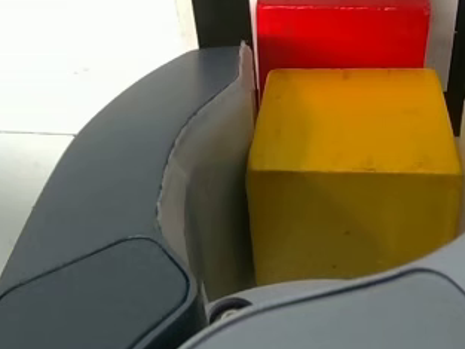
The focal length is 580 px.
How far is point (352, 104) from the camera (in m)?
0.124
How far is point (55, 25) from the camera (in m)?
0.193
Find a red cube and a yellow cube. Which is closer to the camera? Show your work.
Red cube: at (343, 21), depth ≈ 13.4 cm
Yellow cube: at (354, 174), depth ≈ 10.7 cm
Depths: 10.7 < 13.4
Closer: yellow cube
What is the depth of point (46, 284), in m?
0.071
